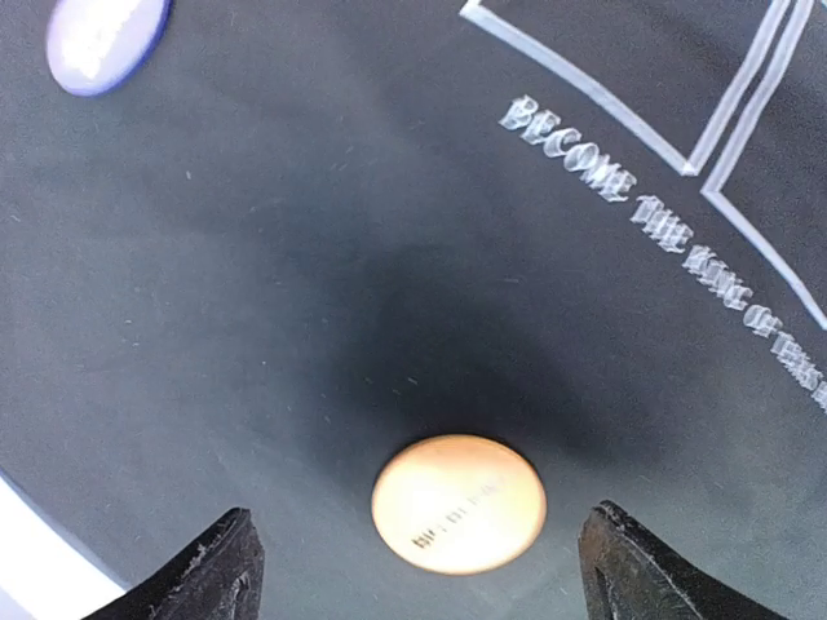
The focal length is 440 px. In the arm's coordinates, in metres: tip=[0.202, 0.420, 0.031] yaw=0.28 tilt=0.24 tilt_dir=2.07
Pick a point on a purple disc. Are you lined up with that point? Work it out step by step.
Purple disc: at (98, 39)
Where the gripper would land: (425, 484)
Gap right in the picture ≈ -0.094 m
Gap up in the picture ≈ 0.133 m
Picture right, in the arm's axes = (cos(yaw), sin(yaw)) = (cos(0.28), sin(0.28)) = (0.961, 0.276)
Picture up, in the arm's axes = (-sin(yaw), cos(yaw)) = (-0.276, 0.961)
Move = gap right × picture right + gap up × picture up = -0.094 × (0.961, 0.276) + 0.133 × (-0.276, 0.961) = (-0.127, 0.102) m
Goal = tip + move = (0.202, 0.420) + (-0.127, 0.102) = (0.075, 0.522) m
Length of the move = √((-0.127)² + 0.102²) = 0.163 m
Lined up (within 0.02 m)? 0.163 ≥ 0.02, so no
